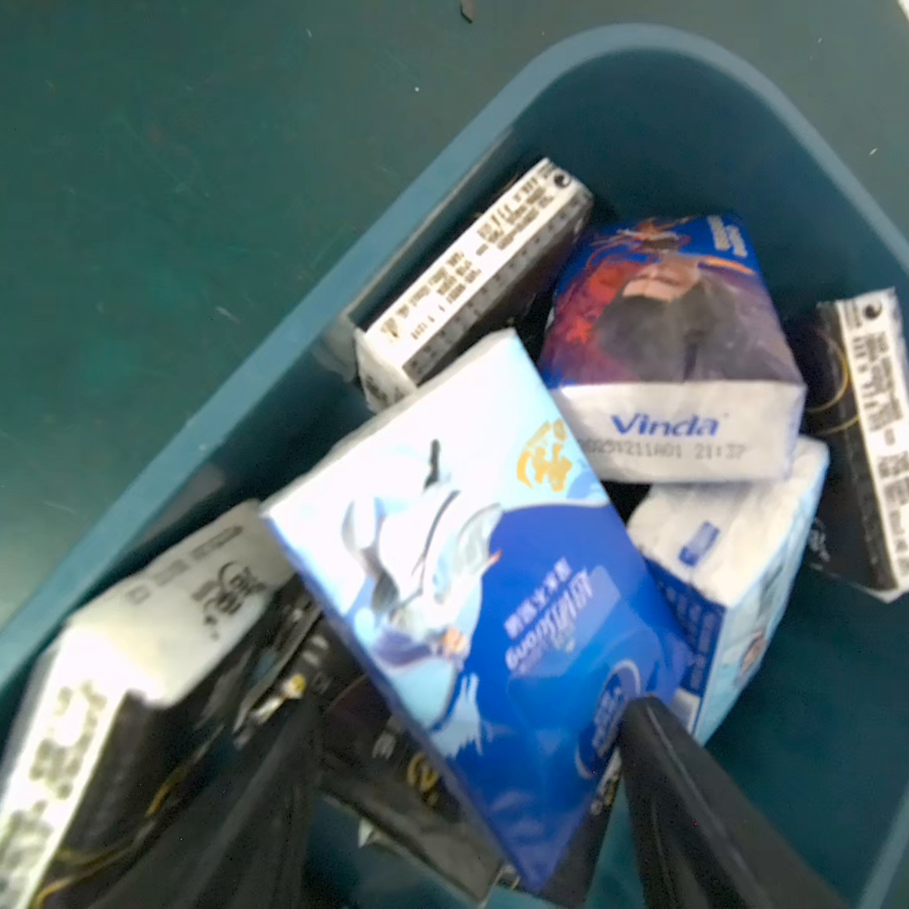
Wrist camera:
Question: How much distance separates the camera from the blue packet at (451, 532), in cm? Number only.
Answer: 8.3

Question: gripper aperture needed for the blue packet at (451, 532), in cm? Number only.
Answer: 5.3

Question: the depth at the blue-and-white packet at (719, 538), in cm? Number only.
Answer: 10.4

